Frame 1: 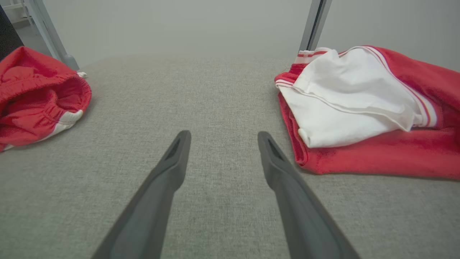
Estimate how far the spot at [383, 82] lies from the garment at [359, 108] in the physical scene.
4.8 cm
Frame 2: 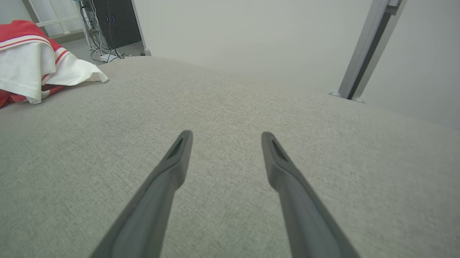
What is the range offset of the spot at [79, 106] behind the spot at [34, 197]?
12.2 cm
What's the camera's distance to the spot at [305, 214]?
6.2 cm
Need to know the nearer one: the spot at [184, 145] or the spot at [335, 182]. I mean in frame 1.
The spot at [184, 145]
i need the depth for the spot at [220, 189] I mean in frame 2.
16.1 cm
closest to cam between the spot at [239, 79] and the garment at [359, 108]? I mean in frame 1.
The garment at [359, 108]
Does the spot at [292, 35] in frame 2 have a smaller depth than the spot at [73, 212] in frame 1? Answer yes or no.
No
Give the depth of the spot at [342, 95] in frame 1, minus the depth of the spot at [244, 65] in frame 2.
-50.7 cm
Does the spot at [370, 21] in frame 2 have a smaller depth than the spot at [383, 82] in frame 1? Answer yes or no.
No
